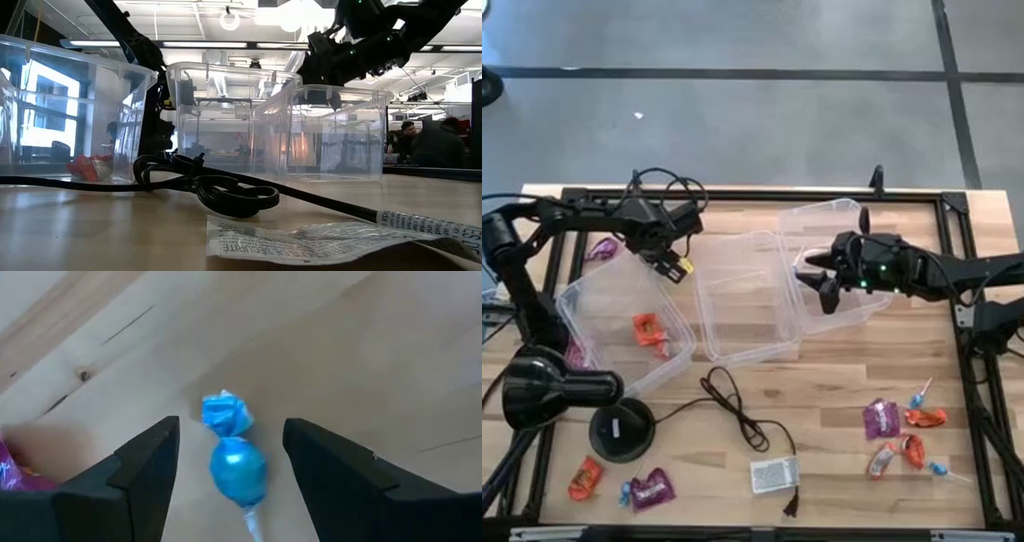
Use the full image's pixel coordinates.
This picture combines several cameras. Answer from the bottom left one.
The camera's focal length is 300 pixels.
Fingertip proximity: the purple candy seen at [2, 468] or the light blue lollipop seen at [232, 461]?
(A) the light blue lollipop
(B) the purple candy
A
